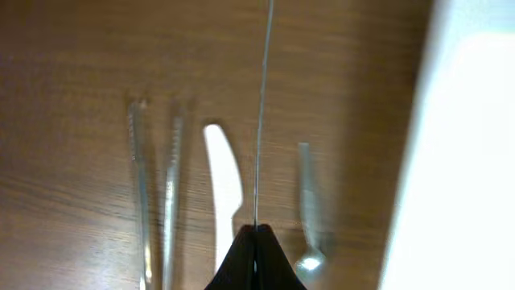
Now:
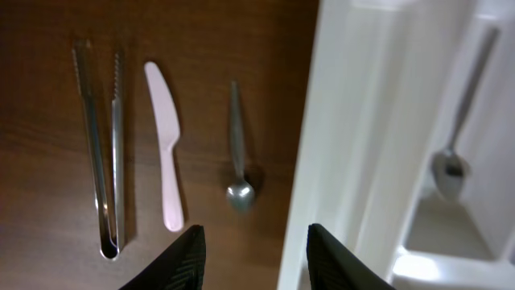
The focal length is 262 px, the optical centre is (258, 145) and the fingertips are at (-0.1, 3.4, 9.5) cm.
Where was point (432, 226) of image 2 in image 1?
out of view
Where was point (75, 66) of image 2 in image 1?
[130, 130]
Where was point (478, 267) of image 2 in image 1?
out of view
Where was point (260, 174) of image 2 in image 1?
[331, 240]
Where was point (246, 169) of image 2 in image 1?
[319, 237]
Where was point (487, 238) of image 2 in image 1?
out of view
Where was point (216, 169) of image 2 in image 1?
[281, 236]
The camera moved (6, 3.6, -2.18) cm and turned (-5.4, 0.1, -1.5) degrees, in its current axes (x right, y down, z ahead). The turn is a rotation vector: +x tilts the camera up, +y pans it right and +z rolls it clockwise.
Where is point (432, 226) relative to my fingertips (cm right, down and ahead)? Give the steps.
In image 1: out of view, so can't triangulate
Estimated depth ≈ 23.6 cm
Right of the camera ≈ 15.9 cm
Down from the camera ≈ 7.4 cm
From the fingertips = (right, down, depth) - fingertips = (15.9, 7.4, 23.6) - (-0.1, 3.4, 9.5) = (16.0, 4.0, 14.1) cm
Is that point where the fingertips would close? no
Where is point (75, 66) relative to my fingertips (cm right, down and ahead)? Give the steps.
In image 1: (130, 130)
Lens distortion: small
With the camera's turn undone = (130, 130) rotated by (5.4, -0.1, 1.5) degrees = (129, 102)
Shift in x = 129 - 75 = 54 px
Pixels from centre = 129 - 258 = -129 px
Depth = (focal length × move right - pixels from centre × move ahead) / shift = (262 × 6 - (-129) × (-2.18)) / 54 = (1572 - 281.22) / 54 = 1290.78 / 54 = 23.9 cm
Right of the camera ≈ -16.9 cm
Down from the camera ≈ -7.3 cm
From the fingertips = (right, down, depth) - fingertips = (-16.9, -7.3, 23.9) - (-0.1, 3.4, 9.5) = (-16.8, -10.7, 14.4) cm
Is that point where the fingertips would close? no
